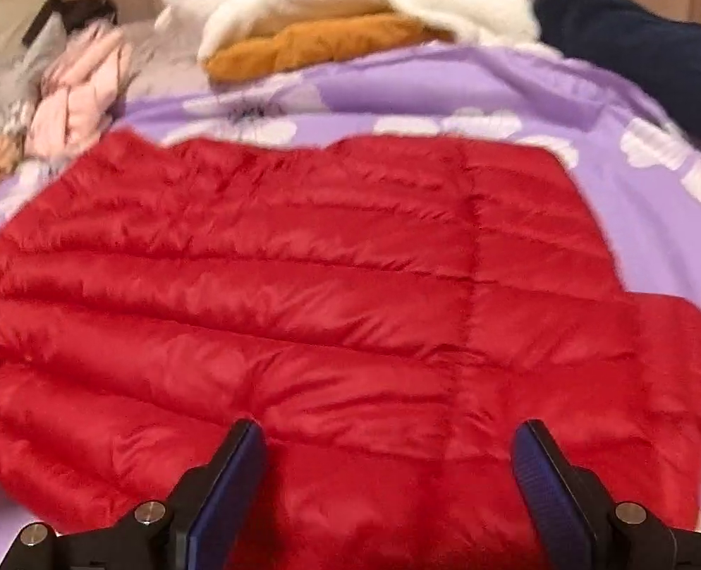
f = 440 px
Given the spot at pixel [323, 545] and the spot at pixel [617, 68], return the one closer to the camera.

The spot at pixel [323, 545].

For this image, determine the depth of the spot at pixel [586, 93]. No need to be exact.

403 millimetres.

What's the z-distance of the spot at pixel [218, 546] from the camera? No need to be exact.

76 millimetres.

